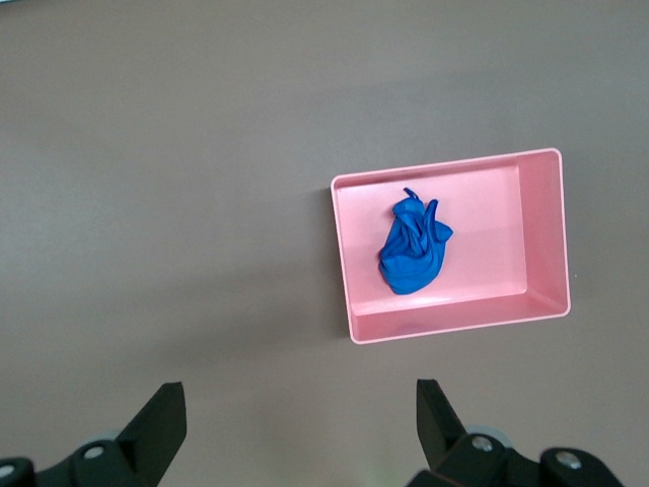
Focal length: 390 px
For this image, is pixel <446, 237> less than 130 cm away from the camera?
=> Yes
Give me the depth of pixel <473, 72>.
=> 60.9 cm
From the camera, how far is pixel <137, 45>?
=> 60.0 cm
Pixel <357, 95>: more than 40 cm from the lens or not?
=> Yes
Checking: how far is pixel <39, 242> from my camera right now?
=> 63.5 cm
